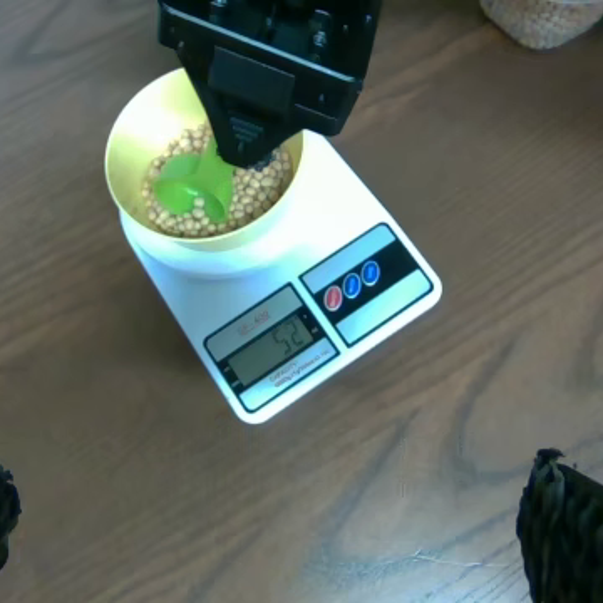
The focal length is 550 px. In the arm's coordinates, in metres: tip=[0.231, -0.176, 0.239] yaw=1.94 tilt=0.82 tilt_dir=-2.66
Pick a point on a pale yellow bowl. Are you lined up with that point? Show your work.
Pale yellow bowl: at (161, 111)
Where the gripper would land if it went straight down: (318, 502)
Offset right in the picture ≈ -0.093 m
Offset up in the picture ≈ 0.231 m
Picture right, in the arm's axes = (cos(yaw), sin(yaw)) = (cos(1.94), sin(1.94)) = (-0.361, 0.933)
Picture up, in the arm's axes = (-sin(yaw), cos(yaw)) = (-0.933, -0.361)
Move = offset right · picture right + offset up · picture up = -0.093 · (-0.361, 0.933) + 0.231 · (-0.933, -0.361) = (-0.182, -0.170) m
New position = tip + move = (0.231, -0.176) + (-0.182, -0.170) = (0.049, -0.346) m
Distance to move = √((-0.182)² + (-0.170)²) = 0.249 m
Lined up (within 0.02 m)? 0.249 ≥ 0.02, so no
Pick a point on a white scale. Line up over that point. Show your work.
White scale: at (280, 320)
Where the gripper would land if it went straight down: (318, 502)
Offset right in the picture ≈ -0.021 m
Offset up in the picture ≈ 0.107 m
Picture right, in the arm's axes = (cos(yaw), sin(yaw)) = (cos(1.94), sin(1.94)) = (-0.361, 0.933)
Picture up, in the arm's axes = (-sin(yaw), cos(yaw)) = (-0.933, -0.361)
Move = offset right · picture right + offset up · picture up = -0.021 · (-0.361, 0.933) + 0.107 · (-0.933, -0.361) = (-0.092, -0.058) m
New position = tip + move = (0.231, -0.176) + (-0.092, -0.058) = (0.139, -0.234) m
Distance to move = √((-0.092)² + (-0.058)²) = 0.109 m
Lined up to begin with (within 0.02 m)? 0.109 ≥ 0.02, so no
